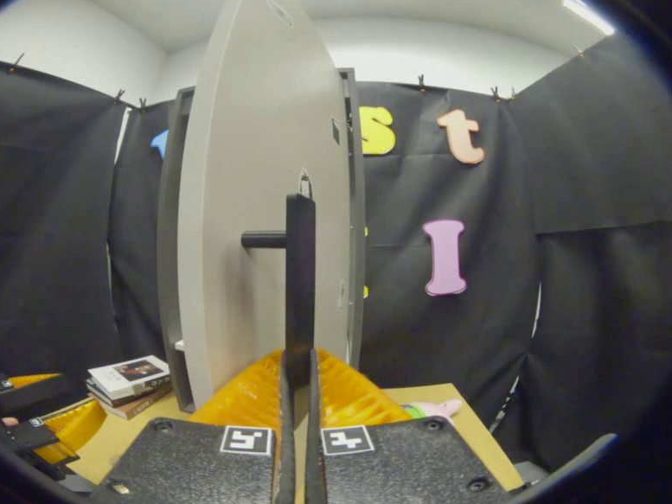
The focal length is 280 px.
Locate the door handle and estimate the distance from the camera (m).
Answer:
[299,279], 0.125 m

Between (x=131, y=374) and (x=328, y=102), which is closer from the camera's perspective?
(x=328, y=102)

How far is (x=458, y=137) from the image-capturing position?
1031mm

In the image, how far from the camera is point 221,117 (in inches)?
4.60

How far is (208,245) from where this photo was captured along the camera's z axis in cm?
11.4

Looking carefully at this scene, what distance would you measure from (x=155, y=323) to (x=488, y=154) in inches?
60.43

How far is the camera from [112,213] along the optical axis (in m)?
0.817

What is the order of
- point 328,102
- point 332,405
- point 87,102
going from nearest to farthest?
1. point 332,405
2. point 328,102
3. point 87,102

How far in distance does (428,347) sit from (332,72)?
105.4 cm

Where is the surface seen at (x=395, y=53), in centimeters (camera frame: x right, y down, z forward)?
(38.9, -122.9, 113.0)

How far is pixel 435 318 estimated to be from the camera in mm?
994

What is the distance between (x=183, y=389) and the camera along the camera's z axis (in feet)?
1.642

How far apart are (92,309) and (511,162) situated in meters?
1.822

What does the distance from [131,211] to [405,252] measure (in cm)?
105.0

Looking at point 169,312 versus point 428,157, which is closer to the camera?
point 169,312

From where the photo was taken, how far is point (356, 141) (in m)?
0.492

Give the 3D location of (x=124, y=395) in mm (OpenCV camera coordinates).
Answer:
(-559, 469, 497)

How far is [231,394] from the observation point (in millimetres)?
91
